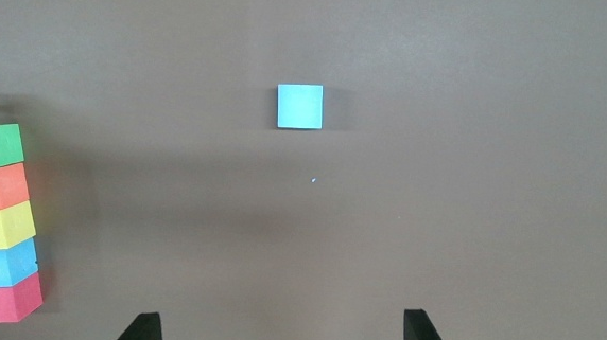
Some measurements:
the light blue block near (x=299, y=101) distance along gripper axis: 16 inches
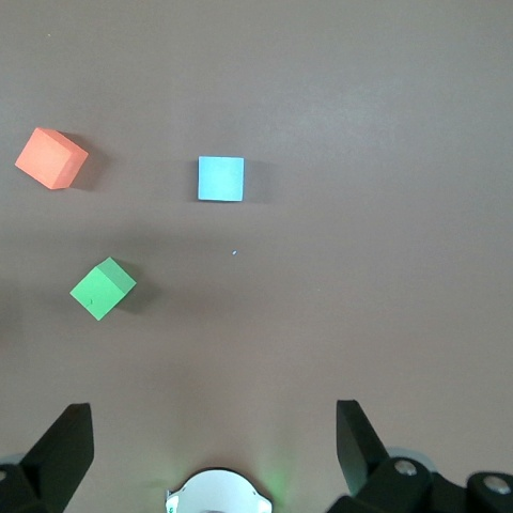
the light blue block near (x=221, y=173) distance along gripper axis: 16 inches
